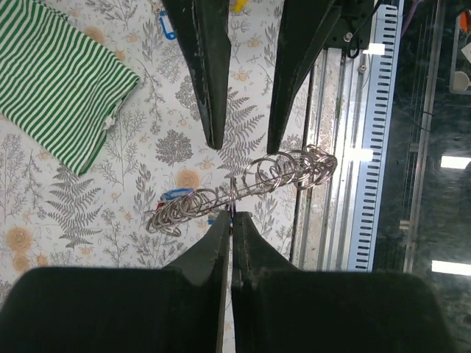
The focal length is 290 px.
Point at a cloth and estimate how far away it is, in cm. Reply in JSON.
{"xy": [66, 86], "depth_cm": 46.8}
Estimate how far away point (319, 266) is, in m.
0.47
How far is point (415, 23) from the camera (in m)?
0.45
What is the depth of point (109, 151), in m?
0.48
